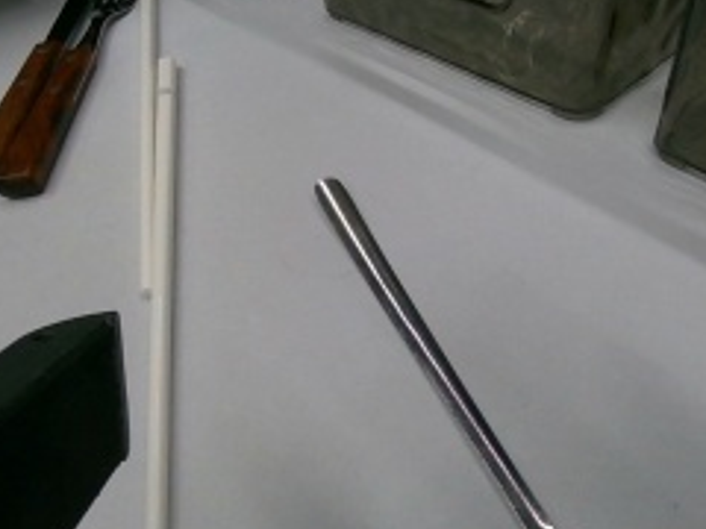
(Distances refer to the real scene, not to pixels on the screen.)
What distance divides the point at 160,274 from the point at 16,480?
14.1 cm

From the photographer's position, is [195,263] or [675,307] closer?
[675,307]

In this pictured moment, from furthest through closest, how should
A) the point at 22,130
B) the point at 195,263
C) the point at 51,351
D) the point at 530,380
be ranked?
the point at 22,130
the point at 195,263
the point at 530,380
the point at 51,351

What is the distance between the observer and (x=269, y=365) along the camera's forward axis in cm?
17.3

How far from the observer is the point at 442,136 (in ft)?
0.754

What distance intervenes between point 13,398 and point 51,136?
0.709 ft

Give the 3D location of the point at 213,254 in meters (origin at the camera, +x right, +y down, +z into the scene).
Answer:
(-0.045, -0.003, 0.206)

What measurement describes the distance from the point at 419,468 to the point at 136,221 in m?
0.134

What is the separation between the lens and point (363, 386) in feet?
0.537

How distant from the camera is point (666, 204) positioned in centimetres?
19.1

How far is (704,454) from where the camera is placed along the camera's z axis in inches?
5.43

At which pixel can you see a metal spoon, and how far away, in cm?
(422, 342), 17.0 cm

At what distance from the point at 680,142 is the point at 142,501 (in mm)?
184

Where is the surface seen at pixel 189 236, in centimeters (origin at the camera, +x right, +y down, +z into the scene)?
(-5.4, -0.9, 21.4)

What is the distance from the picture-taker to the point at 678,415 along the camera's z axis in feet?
0.476

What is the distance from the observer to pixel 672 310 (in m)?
0.165

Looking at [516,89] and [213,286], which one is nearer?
[213,286]

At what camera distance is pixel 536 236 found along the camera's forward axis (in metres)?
0.190
